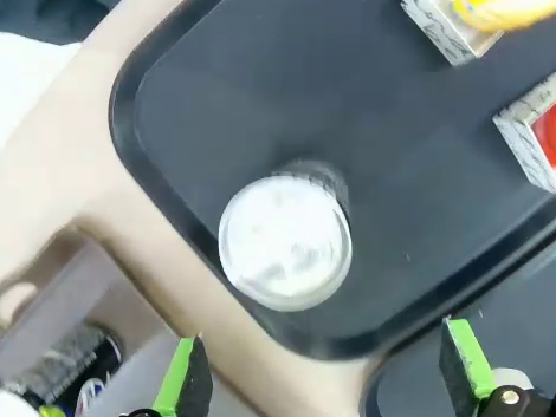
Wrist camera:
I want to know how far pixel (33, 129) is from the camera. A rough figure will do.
~12 inches
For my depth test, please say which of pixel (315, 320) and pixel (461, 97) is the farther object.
pixel (315, 320)
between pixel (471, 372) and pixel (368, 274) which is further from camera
pixel (368, 274)
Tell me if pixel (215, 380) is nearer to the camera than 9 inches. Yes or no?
no
